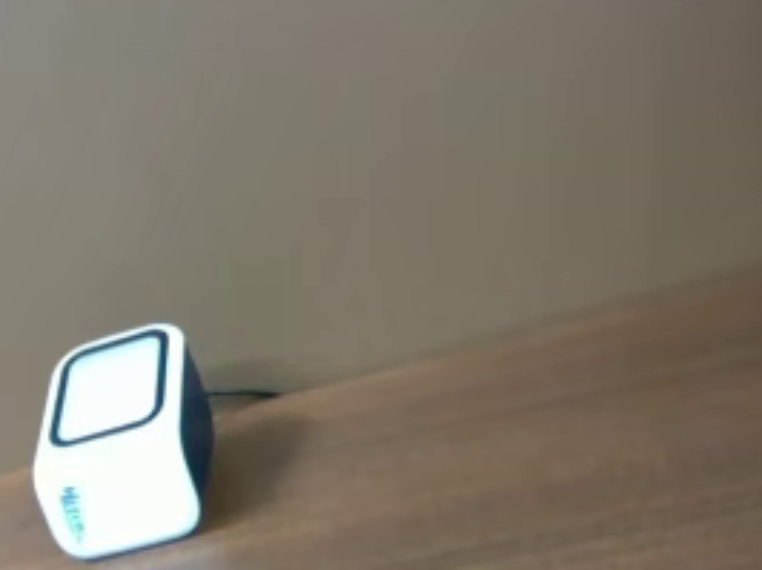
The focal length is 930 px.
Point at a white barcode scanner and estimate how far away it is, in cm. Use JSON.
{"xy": [127, 422], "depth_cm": 51.8}
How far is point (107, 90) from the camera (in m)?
0.562
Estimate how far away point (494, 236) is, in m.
0.592
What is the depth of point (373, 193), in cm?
58.3
